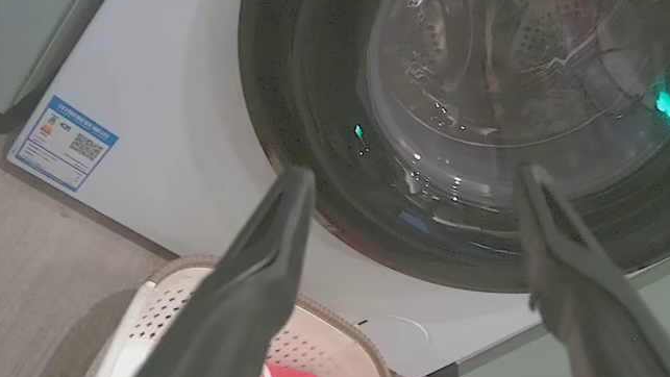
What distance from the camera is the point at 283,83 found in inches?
17.09

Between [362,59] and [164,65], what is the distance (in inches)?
6.98

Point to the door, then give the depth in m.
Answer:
(543, 19), 0.408 m

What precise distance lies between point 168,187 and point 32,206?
159 mm

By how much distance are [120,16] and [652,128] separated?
1.626ft

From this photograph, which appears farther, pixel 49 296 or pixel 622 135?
pixel 49 296

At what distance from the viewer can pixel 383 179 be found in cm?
50.0

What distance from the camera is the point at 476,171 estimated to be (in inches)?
20.93

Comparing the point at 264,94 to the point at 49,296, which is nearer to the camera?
the point at 264,94

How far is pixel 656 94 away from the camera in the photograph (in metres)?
0.430

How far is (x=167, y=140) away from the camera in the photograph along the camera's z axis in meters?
0.542

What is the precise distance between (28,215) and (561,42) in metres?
0.584

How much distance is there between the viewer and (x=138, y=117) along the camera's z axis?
0.529 meters

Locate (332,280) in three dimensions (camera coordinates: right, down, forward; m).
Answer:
(-0.001, 0.111, 0.658)

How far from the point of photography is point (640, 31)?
0.395m

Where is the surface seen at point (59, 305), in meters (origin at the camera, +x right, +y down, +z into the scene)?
(-0.277, 0.116, 0.593)

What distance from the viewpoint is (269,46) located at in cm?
41.1
